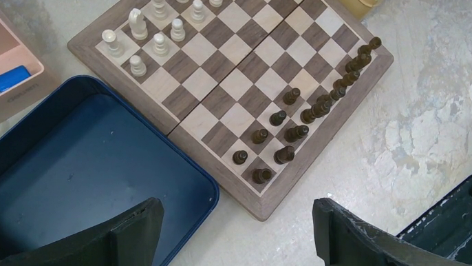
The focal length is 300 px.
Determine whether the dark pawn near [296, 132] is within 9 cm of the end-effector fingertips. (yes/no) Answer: No.
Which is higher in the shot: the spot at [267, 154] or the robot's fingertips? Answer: The spot at [267, 154].
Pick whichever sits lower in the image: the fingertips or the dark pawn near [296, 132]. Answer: The fingertips.
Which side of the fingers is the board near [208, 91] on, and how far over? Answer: Left: 4.7 cm.
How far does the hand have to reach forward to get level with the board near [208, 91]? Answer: 19.8 cm.
